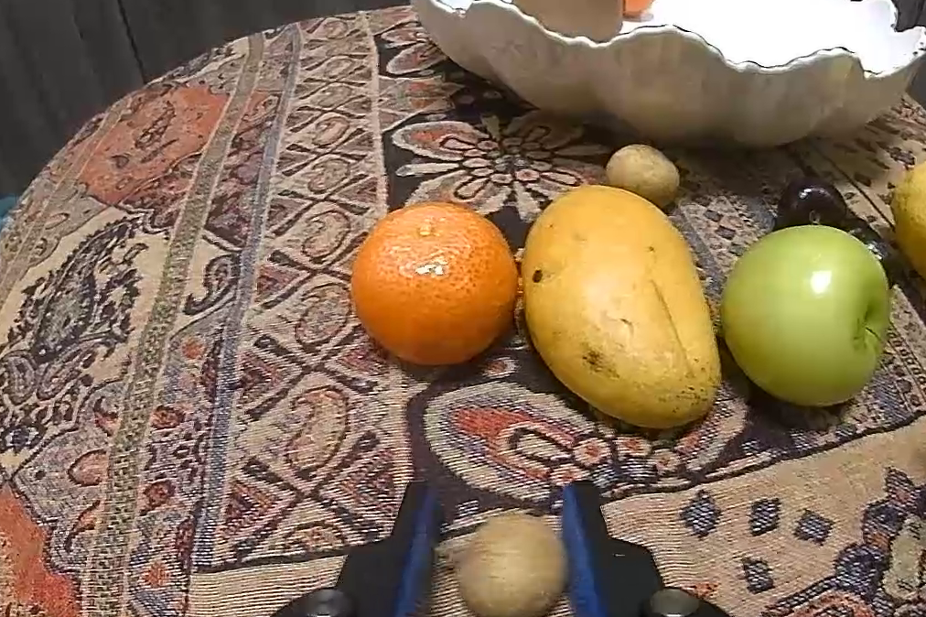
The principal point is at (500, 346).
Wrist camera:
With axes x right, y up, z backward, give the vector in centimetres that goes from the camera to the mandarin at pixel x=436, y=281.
[-1.5, 1.8, -13.6]
